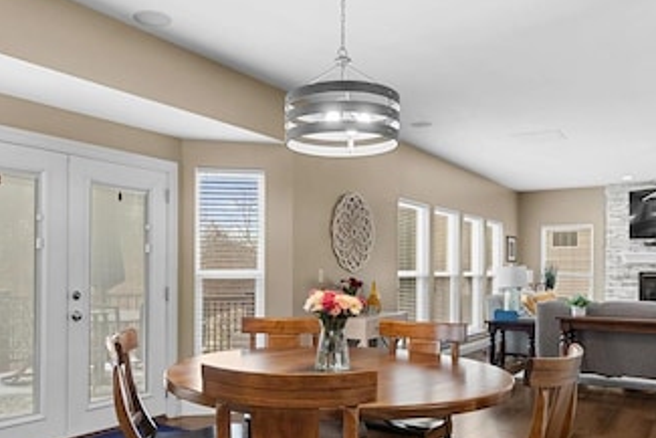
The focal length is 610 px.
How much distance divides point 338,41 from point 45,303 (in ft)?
8.28

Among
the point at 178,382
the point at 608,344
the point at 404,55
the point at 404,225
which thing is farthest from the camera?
the point at 404,225

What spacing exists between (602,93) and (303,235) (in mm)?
2718

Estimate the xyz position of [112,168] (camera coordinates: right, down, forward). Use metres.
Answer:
(-1.53, -0.34, 4.34)

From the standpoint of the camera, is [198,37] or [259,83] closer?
[198,37]

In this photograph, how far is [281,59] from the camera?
432 cm

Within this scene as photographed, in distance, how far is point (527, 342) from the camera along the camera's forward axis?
7.75 metres

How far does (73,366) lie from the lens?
158 inches

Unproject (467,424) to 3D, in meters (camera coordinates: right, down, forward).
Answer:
(1.07, 1.59, 4.56)

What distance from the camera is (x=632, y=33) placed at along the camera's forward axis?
3.91 metres

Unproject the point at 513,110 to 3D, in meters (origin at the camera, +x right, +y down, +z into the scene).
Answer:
(1.67, -0.96, 5.65)

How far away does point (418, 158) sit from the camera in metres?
7.41

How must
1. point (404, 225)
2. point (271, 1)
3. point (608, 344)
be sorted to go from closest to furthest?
point (271, 1)
point (608, 344)
point (404, 225)

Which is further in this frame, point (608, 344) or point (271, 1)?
point (608, 344)

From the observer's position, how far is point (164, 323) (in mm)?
4621

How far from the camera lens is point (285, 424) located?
1705 mm

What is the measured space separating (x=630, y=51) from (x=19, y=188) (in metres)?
4.07

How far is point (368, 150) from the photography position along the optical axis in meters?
3.04

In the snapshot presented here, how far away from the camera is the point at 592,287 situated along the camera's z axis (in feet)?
34.6

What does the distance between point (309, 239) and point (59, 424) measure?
250cm

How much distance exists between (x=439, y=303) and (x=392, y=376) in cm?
564

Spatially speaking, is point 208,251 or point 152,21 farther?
point 208,251

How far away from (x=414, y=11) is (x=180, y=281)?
8.61 feet
